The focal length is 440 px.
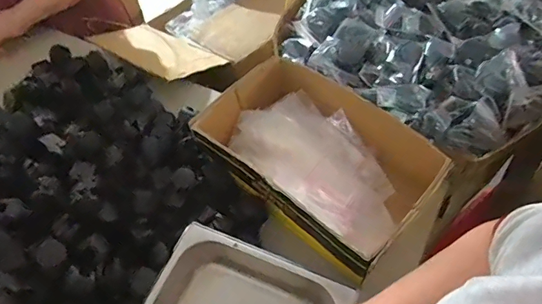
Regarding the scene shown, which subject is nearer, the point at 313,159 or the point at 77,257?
the point at 77,257

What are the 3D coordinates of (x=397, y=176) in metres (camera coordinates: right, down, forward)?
(0.202, 0.039, 0.704)

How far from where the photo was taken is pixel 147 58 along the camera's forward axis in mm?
930

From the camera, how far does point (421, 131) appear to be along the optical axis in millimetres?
712

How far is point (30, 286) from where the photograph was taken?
0.581m

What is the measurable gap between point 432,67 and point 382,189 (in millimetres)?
238

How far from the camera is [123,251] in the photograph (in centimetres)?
63.2

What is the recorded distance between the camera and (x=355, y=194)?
717 millimetres

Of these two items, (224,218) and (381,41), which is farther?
(381,41)

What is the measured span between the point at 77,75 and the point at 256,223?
51.0cm

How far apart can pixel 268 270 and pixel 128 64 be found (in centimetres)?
55.1

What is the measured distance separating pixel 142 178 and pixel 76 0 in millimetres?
586

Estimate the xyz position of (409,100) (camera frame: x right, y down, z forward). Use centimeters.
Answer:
(22.7, -8.5, 72.3)

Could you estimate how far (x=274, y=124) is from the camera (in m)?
0.765

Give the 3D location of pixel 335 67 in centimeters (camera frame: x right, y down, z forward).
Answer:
(11.6, -15.1, 78.8)

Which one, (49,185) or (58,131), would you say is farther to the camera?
(58,131)

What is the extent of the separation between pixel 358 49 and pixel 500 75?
0.795ft

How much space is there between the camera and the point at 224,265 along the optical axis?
67.1 cm

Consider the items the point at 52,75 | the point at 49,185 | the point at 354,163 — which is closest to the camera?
the point at 49,185

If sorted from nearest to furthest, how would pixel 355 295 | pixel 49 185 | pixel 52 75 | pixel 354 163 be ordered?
pixel 355 295 < pixel 49 185 < pixel 354 163 < pixel 52 75

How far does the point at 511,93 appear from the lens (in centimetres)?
74.2

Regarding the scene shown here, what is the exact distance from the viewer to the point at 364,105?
72.0 centimetres

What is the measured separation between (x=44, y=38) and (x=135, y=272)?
67.4 centimetres
